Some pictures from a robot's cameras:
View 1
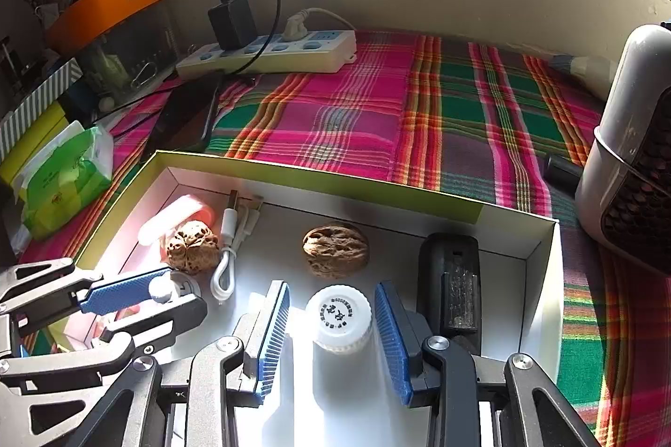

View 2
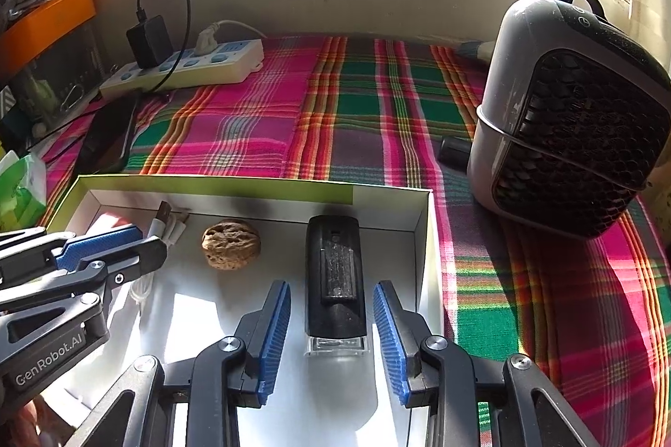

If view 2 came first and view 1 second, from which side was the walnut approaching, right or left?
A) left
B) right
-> A
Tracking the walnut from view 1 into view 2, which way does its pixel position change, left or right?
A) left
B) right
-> A
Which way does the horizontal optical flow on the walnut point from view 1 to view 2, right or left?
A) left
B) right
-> A
